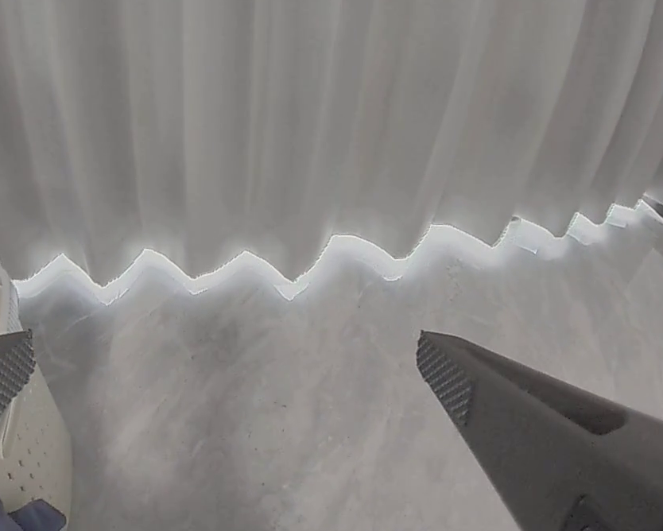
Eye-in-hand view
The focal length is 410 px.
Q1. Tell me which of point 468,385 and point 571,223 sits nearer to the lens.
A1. The closer one is point 468,385.

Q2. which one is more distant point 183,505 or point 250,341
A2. I think point 250,341.

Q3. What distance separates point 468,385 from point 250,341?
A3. Roughly 695 mm in a straight line.

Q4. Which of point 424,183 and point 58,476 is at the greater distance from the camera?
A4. Point 424,183 sits farther back.

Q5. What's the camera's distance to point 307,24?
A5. 529 mm, roughly.

